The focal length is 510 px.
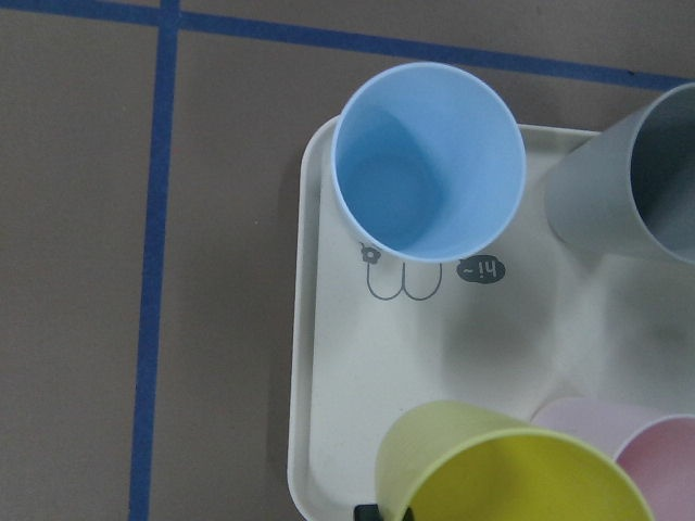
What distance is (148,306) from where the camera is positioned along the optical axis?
0.845 ft

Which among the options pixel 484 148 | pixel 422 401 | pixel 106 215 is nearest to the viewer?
pixel 484 148

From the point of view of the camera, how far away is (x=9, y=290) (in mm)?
248

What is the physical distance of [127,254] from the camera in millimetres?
256

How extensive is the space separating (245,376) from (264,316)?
32 millimetres

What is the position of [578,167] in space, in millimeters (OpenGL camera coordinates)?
(114, 48, -251)

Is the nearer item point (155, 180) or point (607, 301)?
point (155, 180)

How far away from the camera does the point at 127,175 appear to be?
0.257 m

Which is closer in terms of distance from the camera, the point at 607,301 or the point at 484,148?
the point at 484,148

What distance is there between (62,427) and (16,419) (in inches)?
0.86

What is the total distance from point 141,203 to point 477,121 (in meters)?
0.169

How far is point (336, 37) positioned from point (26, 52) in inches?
6.18

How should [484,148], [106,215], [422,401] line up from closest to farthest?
1. [484,148]
2. [106,215]
3. [422,401]

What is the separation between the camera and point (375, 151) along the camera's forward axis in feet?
0.872

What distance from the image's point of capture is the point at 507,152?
0.205 metres

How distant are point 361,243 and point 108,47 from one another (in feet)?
0.538

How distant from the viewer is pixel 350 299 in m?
0.272

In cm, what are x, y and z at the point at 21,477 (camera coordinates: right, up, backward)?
(-16.1, -10.5, -24.7)

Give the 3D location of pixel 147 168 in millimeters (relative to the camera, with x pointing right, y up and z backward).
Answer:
(-103, 49, -259)

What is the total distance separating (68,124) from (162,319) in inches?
4.29

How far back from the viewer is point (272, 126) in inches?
10.57

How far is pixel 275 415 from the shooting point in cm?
26.6

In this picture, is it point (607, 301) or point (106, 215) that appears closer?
point (106, 215)
